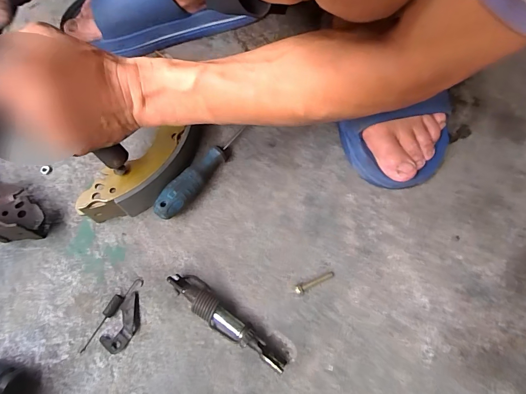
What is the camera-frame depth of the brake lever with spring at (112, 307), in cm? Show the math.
Edge pixels: (142, 279), (79, 353)
Real size across the view ≈ 9.0 cm
Size in pixels = √((142 - 79)² + (353 - 279)²) = 97 px
Focal length ≈ 330 px
Distance = focal length × real size / size in pixels = 330 × 9.0 / 97 = 30.6 cm
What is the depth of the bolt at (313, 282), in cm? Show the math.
Edge pixels: (295, 291), (334, 273)
Real size across the view ≈ 4.2 cm
Size in pixels = √((334 - 295)² + (291 - 273)²) = 43 px
Distance = focal length × real size / size in pixels = 330 × 4.2 / 43 = 32.2 cm
